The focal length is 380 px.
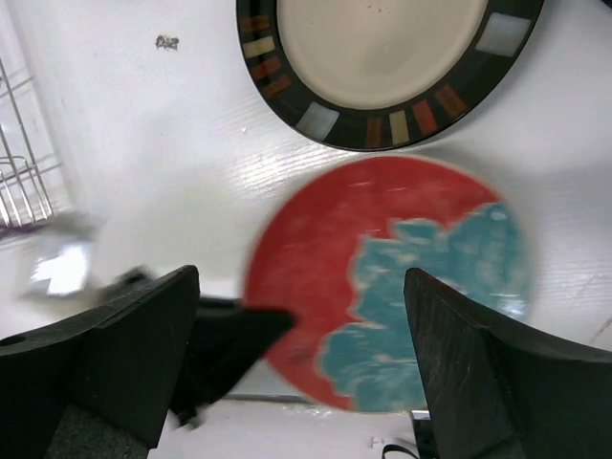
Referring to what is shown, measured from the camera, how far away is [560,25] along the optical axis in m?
0.244

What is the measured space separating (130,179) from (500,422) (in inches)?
17.40

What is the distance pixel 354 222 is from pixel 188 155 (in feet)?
0.672

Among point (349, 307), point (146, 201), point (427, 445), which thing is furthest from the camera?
point (146, 201)

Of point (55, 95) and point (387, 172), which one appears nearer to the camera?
point (387, 172)

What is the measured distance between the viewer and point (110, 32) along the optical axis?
394 mm

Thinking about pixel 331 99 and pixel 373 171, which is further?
pixel 331 99

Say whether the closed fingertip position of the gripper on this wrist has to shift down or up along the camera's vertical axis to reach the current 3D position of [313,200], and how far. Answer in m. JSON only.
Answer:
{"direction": "up", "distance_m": 0.039}

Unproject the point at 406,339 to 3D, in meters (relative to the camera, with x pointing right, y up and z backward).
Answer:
(0.075, -0.092, -0.303)

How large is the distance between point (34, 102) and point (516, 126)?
538 millimetres

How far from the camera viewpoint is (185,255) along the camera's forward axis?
41.9 centimetres

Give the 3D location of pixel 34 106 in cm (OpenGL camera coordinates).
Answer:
(-35.0, 15.0, -46.4)

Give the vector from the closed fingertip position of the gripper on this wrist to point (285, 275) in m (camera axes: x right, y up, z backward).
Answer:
(-0.016, -0.018, -0.134)

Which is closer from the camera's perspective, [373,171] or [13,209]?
[373,171]

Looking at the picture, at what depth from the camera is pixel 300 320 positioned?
0.970 feet

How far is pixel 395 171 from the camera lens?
0.260m

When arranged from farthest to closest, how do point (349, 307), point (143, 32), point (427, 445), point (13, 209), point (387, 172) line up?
1. point (13, 209)
2. point (143, 32)
3. point (427, 445)
4. point (349, 307)
5. point (387, 172)

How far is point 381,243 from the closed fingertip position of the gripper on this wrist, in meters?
0.144

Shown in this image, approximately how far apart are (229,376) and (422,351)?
0.599ft

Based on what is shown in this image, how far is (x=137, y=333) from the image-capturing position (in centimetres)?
9.8

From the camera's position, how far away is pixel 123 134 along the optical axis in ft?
1.368

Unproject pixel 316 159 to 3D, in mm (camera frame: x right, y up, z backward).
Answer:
(1, 60, -333)

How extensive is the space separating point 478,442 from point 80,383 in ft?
0.279

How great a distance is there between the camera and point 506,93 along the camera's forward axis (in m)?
0.265

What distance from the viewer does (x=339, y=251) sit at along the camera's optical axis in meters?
0.286

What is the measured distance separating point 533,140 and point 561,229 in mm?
68

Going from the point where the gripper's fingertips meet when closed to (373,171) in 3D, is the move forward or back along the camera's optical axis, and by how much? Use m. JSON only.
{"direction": "forward", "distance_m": 0.116}
